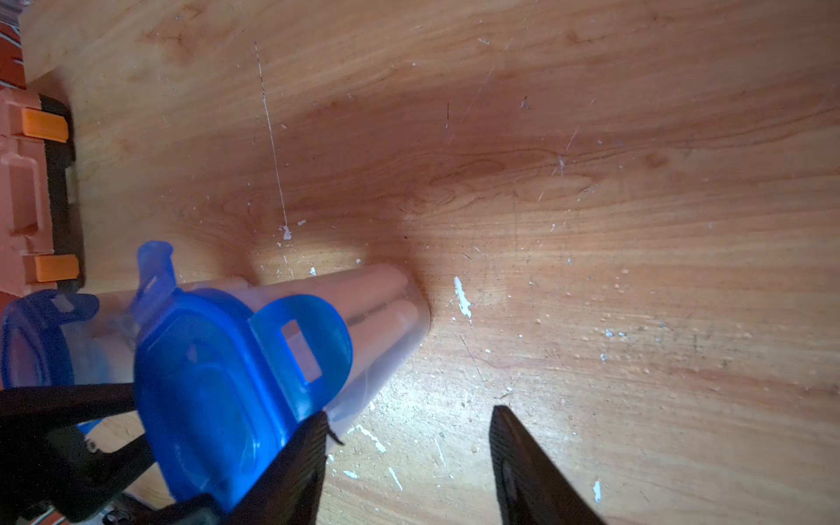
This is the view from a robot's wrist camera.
What's the sideways correction so the jaws line up with the blue tabbed lid at (225, 396) (mm)? No need to be exact. Return JSON. Count right as positive.
Answer:
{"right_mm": -72}
